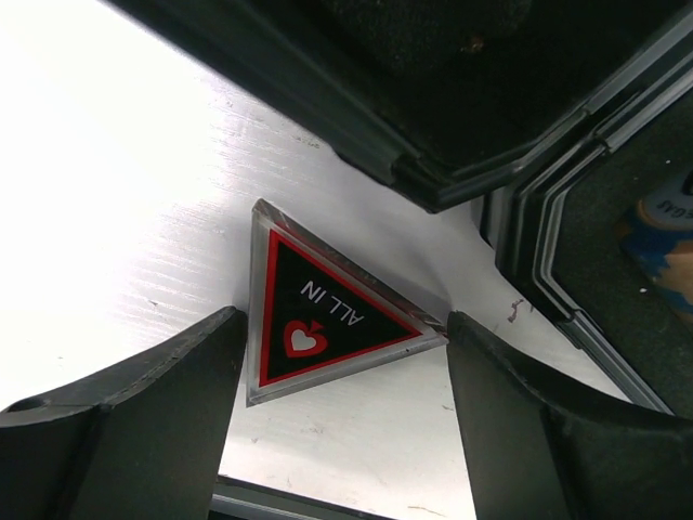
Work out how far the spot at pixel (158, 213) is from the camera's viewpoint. roughly 137 mm
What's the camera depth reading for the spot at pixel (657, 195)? roughly 83 mm
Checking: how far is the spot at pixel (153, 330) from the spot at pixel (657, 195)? roughly 144 mm
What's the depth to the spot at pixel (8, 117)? roughly 127 mm
